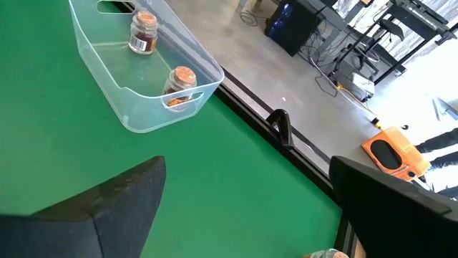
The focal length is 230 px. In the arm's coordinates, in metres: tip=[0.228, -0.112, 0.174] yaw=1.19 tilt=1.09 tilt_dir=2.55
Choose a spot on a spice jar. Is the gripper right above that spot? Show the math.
Spice jar: at (144, 26)
Where the gripper would land: (173, 252)
Gap right in the image ≈ -0.104 m
Gap up in the image ≈ 0.299 m
Image right, in the arm's axes = (cos(yaw), sin(yaw)) = (cos(1.19), sin(1.19)) = (0.372, 0.928)
Image up, in the arm's axes = (-sin(yaw), cos(yaw)) = (-0.928, 0.372)
Move = gap right × image right + gap up × image up = -0.104 × (0.372, 0.928) + 0.299 × (-0.928, 0.372) = (-0.316, 0.015) m
Target = tip + move = (0.228, -0.112) + (-0.316, 0.015) = (-0.088, -0.097) m
Distance to move = √((-0.316)² + 0.015²) = 0.316 m
Lined up (within 0.02 m)? 0.316 ≥ 0.02, so no
